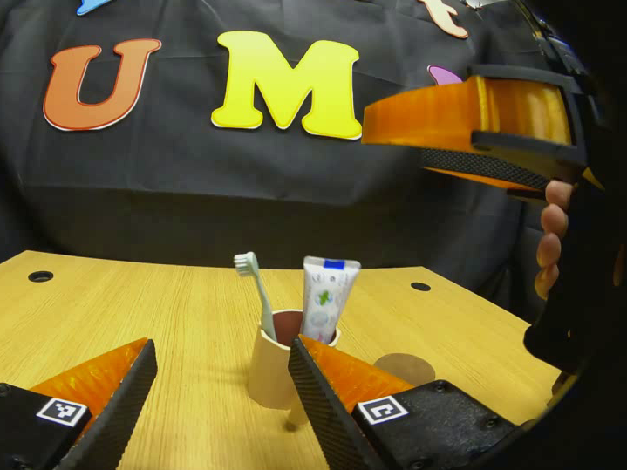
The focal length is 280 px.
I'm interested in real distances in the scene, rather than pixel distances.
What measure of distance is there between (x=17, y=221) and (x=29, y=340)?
1.463 feet

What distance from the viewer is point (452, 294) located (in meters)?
0.581

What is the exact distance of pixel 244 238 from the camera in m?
0.557

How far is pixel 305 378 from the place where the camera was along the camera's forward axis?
0.386 ft

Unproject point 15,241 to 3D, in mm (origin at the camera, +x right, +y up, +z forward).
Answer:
(-690, -20, 373)

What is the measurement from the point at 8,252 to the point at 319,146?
2.667 ft

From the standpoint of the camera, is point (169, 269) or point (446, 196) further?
point (446, 196)

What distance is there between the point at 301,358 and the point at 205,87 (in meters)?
0.581

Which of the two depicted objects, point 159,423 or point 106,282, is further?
point 106,282

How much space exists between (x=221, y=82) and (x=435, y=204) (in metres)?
0.619

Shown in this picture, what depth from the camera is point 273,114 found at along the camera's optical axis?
530 mm

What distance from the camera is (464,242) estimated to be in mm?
776

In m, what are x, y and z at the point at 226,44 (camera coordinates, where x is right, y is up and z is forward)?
(-0.152, 0.488, 0.469)

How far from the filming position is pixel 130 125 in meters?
0.430

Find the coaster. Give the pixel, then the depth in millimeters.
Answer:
[407,367], 310 millimeters

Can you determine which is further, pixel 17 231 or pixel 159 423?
pixel 17 231

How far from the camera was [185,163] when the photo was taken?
484mm

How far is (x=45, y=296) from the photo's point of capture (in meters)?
0.266
